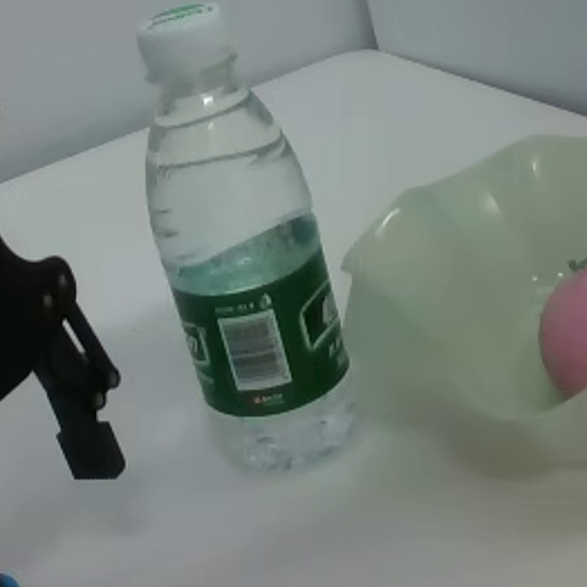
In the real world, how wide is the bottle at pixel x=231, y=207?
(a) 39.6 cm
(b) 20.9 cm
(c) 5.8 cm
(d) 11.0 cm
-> c
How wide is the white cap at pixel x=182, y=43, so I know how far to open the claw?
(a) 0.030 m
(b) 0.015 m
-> a
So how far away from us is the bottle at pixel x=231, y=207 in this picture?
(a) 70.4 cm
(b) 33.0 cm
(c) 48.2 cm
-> c
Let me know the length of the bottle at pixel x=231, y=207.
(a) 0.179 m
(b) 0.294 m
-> a
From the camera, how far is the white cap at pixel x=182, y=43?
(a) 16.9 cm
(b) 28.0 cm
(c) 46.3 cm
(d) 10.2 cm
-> c
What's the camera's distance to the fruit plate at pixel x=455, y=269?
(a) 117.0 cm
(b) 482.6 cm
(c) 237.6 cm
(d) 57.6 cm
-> d
